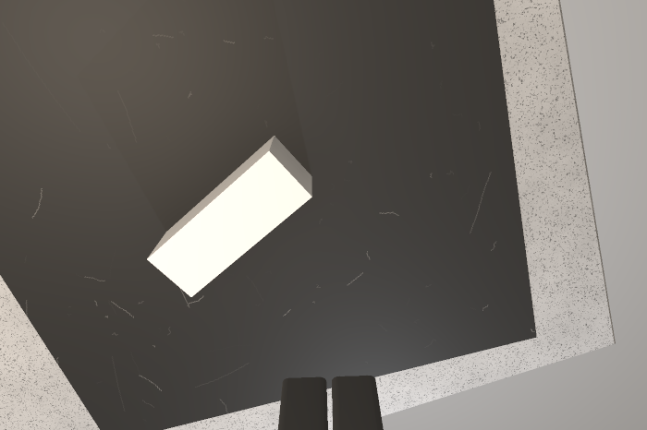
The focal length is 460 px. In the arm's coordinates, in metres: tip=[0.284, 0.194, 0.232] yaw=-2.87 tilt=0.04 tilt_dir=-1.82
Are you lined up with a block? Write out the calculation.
Block: at (233, 218)
Going straight down, the gripper lands at: (316, 144)
Gap right in the image ≈ -0.051 m
Gap up in the image ≈ -0.035 m
Image right, in the arm's axes = (cos(yaw), sin(yaw)) = (cos(-2.87), sin(-2.87)) = (-0.963, -0.268)
Image up, in the arm's axes = (-sin(yaw), cos(yaw)) = (0.268, -0.963)
Move = gap right × image right + gap up × image up = -0.051 × (-0.963, -0.268) + (-0.035) × (0.268, -0.963) = (0.040, 0.047) m
New position = tip + move = (0.284, 0.194) + (0.040, 0.047) = (0.324, 0.241) m
Length of the move = √(0.040² + 0.047²) = 0.062 m
Lined up (within 0.02 m)? 0.062 ≥ 0.02, so no
